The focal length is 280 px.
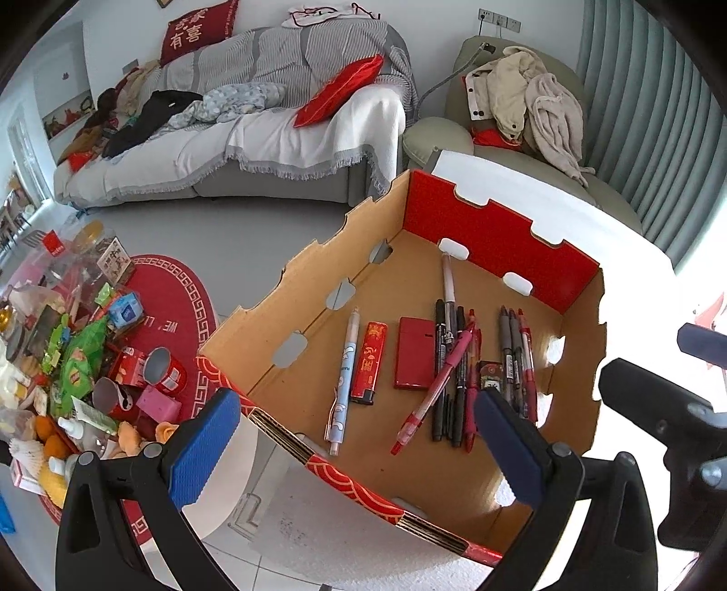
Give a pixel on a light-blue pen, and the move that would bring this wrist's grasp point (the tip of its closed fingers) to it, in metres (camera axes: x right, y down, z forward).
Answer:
(342, 380), offset (-0.011, 0.022, 0.093)

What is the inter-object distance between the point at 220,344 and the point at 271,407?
81mm

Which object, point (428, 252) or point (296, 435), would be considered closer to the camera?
point (296, 435)

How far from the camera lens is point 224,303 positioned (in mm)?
918

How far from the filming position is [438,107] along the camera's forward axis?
3.658 feet

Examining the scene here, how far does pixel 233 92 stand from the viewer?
39.38 inches

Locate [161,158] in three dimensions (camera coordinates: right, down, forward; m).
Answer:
(-0.941, -0.734, 0.951)

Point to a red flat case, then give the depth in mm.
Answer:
[415, 353], 238 mm

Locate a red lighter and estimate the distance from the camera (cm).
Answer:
(369, 364), 23.2 cm

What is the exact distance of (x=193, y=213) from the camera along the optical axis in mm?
1179

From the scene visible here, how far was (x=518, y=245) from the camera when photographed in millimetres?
260

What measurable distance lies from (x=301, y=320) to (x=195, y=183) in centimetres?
118.6

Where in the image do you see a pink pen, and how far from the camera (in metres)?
[436,391], 0.211 metres

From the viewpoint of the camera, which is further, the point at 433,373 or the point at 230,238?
the point at 230,238

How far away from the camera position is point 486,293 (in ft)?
0.946

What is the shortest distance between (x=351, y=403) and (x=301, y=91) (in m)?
1.499

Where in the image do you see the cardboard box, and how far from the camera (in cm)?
[318, 291], 24.7 cm

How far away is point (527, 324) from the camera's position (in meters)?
0.266

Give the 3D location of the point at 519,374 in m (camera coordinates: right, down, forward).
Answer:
(0.154, 0.061, 0.227)

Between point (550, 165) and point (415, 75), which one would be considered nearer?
point (550, 165)

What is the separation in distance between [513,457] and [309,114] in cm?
108.9

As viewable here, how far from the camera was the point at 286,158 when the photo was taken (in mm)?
885
